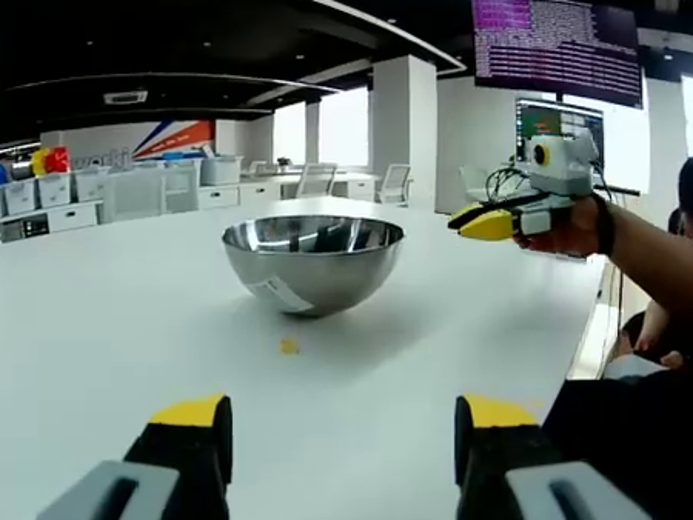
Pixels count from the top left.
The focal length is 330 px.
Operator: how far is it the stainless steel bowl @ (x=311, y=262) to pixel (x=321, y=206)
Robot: roughly 954 millimetres
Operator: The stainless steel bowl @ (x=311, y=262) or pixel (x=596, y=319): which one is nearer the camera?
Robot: the stainless steel bowl @ (x=311, y=262)
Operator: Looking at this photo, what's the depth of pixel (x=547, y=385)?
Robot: roughly 220 millimetres
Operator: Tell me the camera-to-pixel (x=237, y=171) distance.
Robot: roughly 2605 millimetres
